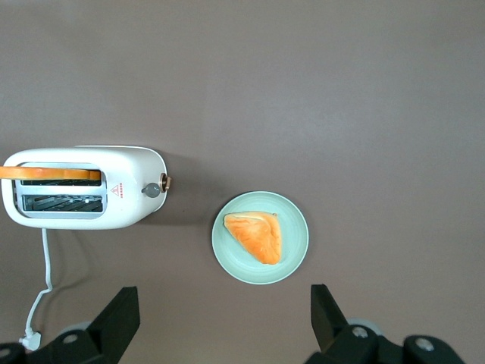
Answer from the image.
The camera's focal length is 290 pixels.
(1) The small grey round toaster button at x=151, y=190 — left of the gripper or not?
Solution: yes
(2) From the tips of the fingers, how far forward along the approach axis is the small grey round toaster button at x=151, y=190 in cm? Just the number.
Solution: 31.5
